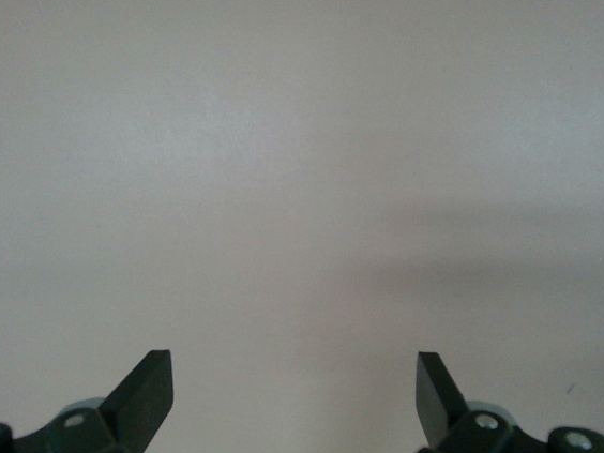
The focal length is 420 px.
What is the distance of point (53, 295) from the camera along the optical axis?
64.3cm

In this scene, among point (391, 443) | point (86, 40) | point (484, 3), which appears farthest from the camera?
point (391, 443)

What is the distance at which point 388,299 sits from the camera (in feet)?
1.999

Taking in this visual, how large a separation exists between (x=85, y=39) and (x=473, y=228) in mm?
615

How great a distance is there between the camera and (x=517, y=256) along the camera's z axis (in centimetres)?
59.0

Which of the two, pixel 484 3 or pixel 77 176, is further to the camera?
pixel 77 176

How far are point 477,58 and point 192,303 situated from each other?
540 mm

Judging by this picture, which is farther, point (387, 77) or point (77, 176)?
point (77, 176)

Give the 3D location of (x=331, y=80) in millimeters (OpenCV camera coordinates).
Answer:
(42, -204, 574)

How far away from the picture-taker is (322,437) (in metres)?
0.646

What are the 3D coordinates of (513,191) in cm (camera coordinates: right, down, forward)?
(30.3, -5.1, 57.8)

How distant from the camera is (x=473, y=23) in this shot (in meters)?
0.552

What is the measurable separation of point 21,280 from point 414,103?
0.638 meters

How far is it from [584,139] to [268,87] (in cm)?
45.2

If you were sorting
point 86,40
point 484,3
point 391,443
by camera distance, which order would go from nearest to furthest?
point 484,3 → point 86,40 → point 391,443

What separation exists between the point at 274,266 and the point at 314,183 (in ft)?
0.440

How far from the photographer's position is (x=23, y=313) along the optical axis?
0.650 metres

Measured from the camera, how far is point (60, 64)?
0.597 metres

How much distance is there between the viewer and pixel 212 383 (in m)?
0.646

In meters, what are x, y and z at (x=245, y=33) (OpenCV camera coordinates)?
(-0.078, -0.268, 0.574)

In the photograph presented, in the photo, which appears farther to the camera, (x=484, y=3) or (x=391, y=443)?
(x=391, y=443)

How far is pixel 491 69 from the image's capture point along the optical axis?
1.831 ft

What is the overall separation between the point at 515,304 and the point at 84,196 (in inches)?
25.80
